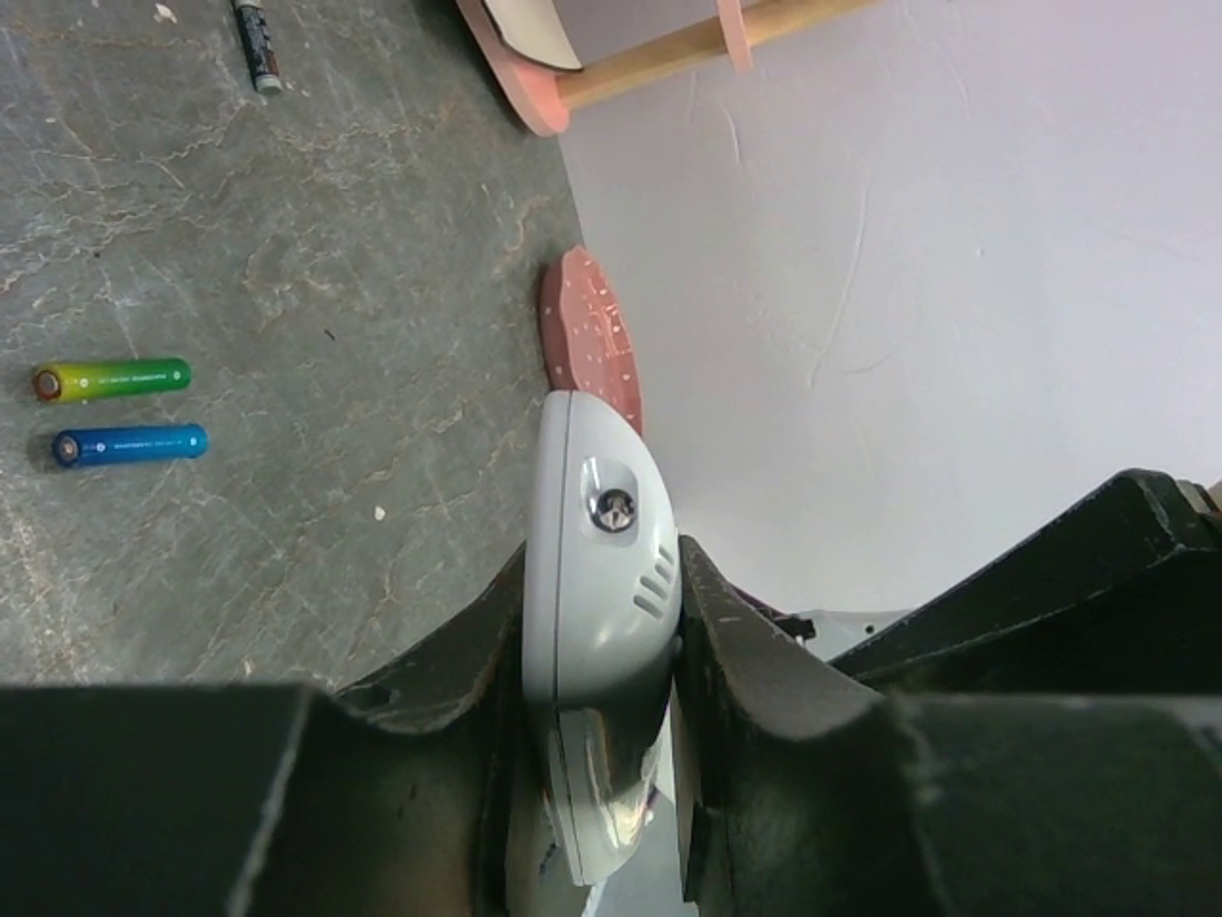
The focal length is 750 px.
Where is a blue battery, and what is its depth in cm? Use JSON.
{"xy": [130, 446], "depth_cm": 20.8}
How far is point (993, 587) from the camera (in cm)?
17.0
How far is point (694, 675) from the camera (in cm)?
10.3
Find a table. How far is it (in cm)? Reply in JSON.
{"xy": [287, 249], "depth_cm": 30.5}
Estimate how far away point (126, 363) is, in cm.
21.2
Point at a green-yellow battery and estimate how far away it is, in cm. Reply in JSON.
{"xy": [115, 379], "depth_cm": 20.7}
